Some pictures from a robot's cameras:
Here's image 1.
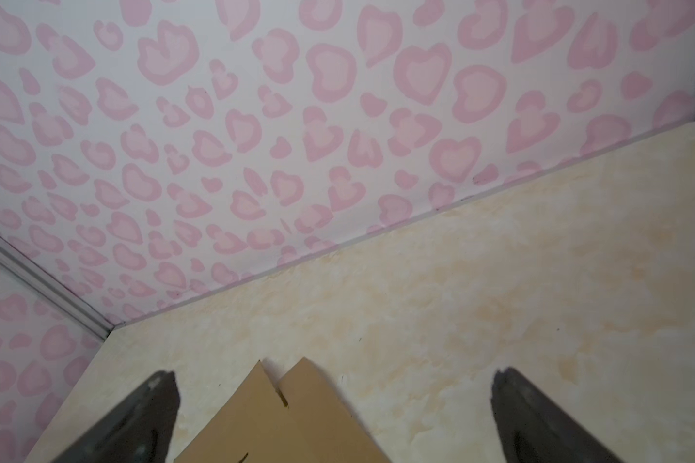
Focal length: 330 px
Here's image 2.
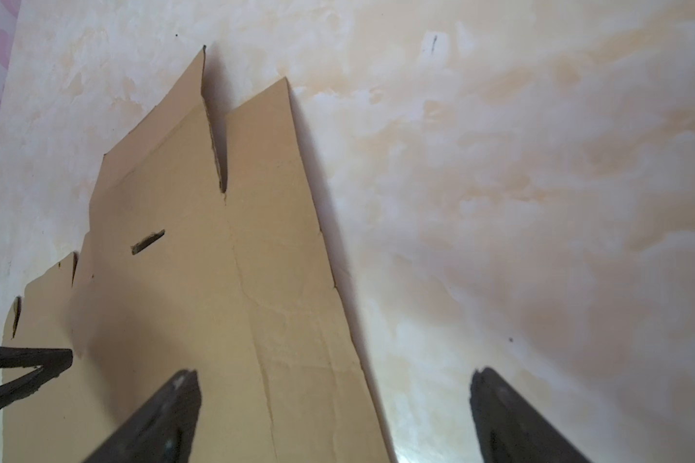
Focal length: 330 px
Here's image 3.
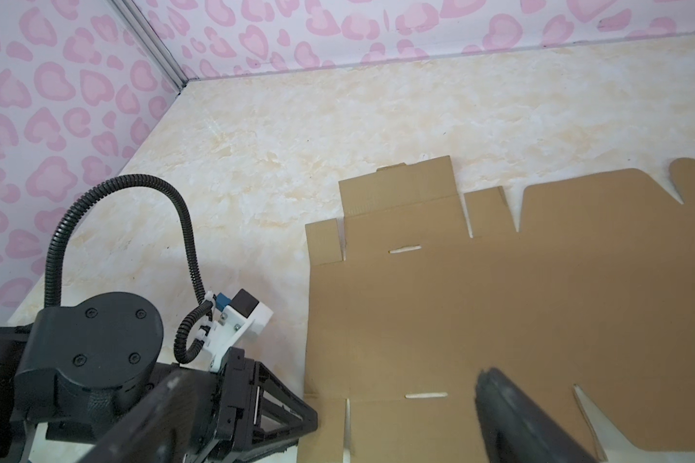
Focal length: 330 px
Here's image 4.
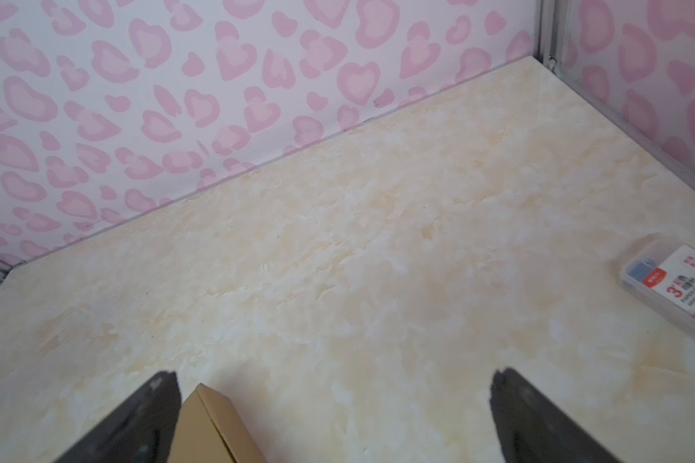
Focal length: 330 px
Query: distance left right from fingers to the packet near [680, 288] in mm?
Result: 263 millimeters right
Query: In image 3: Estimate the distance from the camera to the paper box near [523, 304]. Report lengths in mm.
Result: approx. 322 millimeters
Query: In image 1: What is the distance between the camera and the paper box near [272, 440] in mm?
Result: approx. 351 millimeters
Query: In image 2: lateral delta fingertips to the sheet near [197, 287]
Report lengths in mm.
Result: 78 millimeters left
